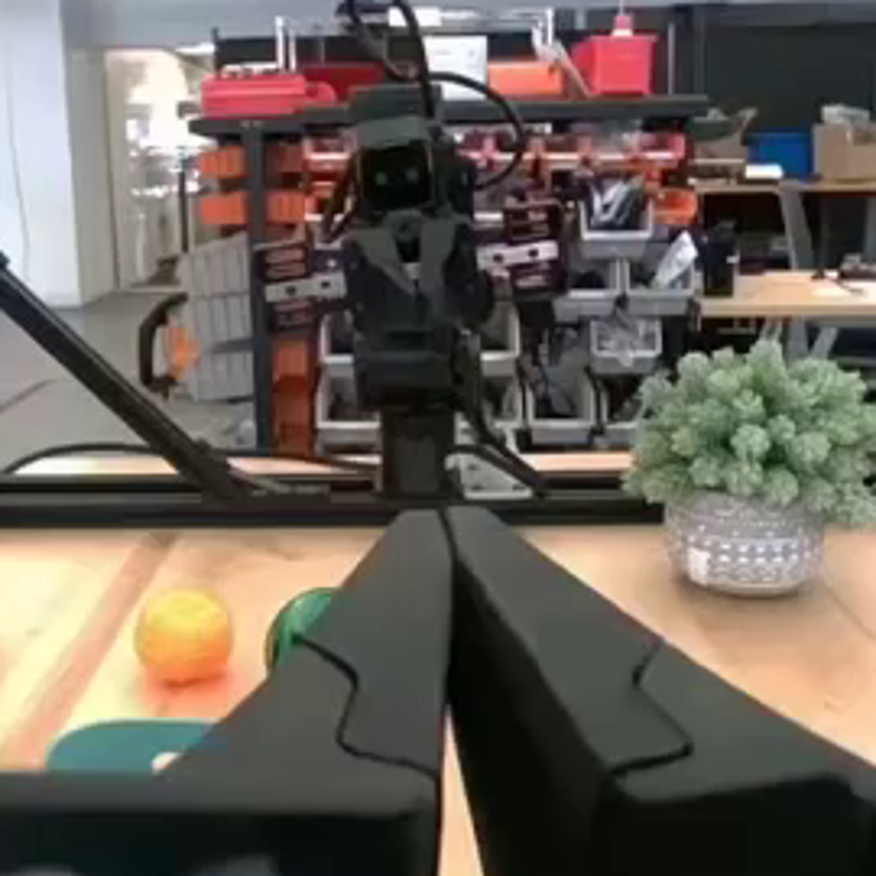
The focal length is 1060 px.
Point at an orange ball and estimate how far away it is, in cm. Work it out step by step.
Pixel: (183, 624)
Edge pixels: (137, 635), (231, 635)
Size in the image = 231 − 137 = 94 px
Actual size ≈ 4.7 cm
Distance from the camera = focal length × actual size ÷ size in the image = 1060 × 4.7 ÷ 94 = 53.0 cm
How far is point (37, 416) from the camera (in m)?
3.662
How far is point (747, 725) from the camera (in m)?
0.062
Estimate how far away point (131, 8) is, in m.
4.881
